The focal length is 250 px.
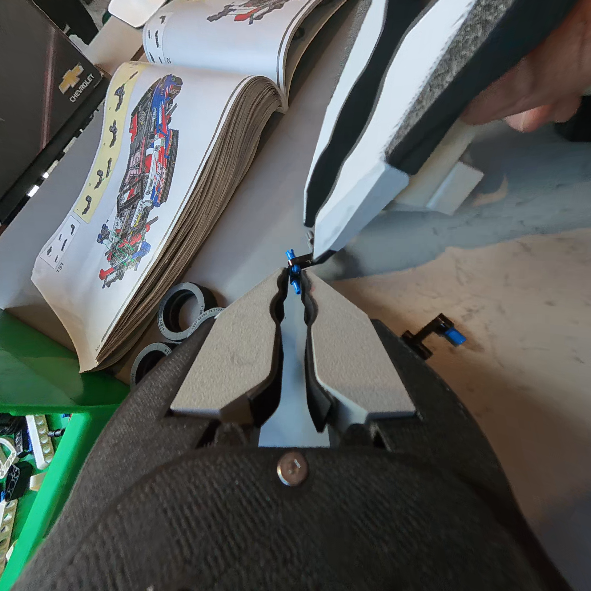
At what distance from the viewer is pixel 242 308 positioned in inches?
3.96

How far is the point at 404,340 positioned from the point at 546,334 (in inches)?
2.33

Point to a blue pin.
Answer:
[293, 277]

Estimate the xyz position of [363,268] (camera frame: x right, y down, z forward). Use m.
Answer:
(0.041, -0.016, 0.149)

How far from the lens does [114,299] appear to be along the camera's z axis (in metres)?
0.18

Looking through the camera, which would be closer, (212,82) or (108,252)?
(212,82)

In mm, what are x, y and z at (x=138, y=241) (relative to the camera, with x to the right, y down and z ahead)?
(-122, -42, 193)

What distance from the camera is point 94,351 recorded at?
179 millimetres

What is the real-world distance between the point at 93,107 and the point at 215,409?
0.48 m

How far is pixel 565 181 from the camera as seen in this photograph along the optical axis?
12.3 cm

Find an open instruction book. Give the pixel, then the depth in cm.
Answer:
(144, 175), 21.4 cm

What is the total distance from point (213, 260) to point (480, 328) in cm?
17.6

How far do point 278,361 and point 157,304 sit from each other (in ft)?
0.51

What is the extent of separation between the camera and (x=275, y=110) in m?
0.21

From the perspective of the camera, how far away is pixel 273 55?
18.2 cm

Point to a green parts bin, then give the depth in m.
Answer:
[29,454], 0.203 m

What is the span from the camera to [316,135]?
0.19 m

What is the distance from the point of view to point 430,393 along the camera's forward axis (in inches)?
2.70

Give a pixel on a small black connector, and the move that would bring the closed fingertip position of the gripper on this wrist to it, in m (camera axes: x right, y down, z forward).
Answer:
[303,260], offset (0.005, -0.005, -0.010)

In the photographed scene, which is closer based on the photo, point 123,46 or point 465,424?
point 465,424

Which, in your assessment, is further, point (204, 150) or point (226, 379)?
point (204, 150)
